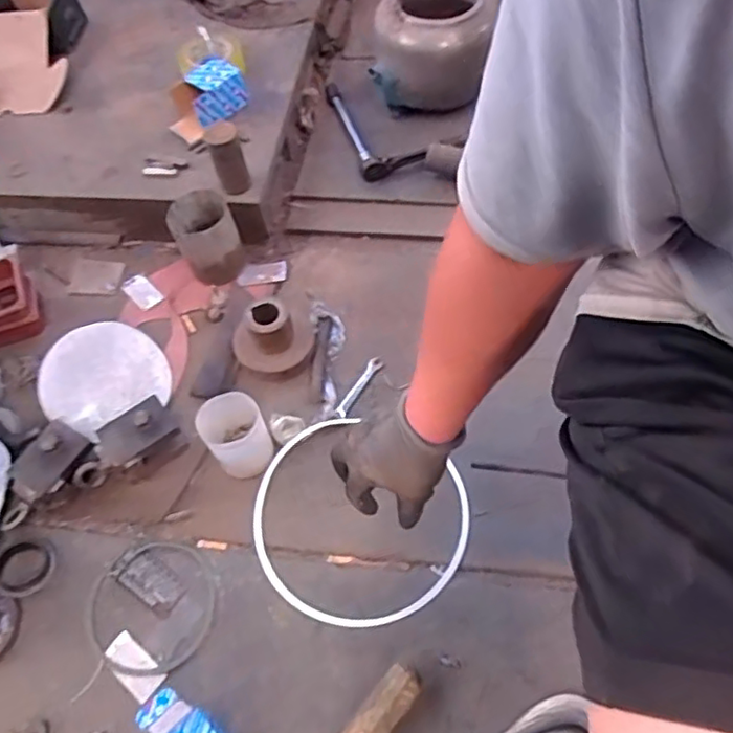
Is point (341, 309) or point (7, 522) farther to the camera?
point (341, 309)

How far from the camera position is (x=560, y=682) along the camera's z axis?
0.731m

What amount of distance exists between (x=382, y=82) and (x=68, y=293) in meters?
0.650

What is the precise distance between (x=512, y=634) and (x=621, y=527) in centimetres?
49.2

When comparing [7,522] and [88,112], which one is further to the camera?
[88,112]

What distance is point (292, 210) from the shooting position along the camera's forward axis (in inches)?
45.63

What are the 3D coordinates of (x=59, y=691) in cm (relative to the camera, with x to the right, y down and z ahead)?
(-36.2, 38.3, 77.8)

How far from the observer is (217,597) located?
81.0 cm

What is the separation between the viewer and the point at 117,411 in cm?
94.8

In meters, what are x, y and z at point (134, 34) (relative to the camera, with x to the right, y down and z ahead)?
(-0.481, -0.689, 1.370)

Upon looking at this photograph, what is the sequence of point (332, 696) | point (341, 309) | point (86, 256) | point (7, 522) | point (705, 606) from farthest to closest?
point (86, 256) → point (341, 309) → point (7, 522) → point (332, 696) → point (705, 606)

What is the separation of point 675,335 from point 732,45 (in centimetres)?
19.2

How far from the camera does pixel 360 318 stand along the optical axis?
1.011 metres

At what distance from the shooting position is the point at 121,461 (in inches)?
33.52

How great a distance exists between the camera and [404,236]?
42.88 inches

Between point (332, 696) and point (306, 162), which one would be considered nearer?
point (332, 696)

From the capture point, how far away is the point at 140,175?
3.617 ft

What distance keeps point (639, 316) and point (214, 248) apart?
75.0 centimetres

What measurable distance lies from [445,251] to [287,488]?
49.6 cm

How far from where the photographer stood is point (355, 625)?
0.774 metres

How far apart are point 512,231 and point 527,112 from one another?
78 mm

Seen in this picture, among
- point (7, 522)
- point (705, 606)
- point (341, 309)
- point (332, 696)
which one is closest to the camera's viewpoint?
point (705, 606)

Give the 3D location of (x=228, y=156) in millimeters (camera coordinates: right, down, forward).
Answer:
(-207, -316, 995)
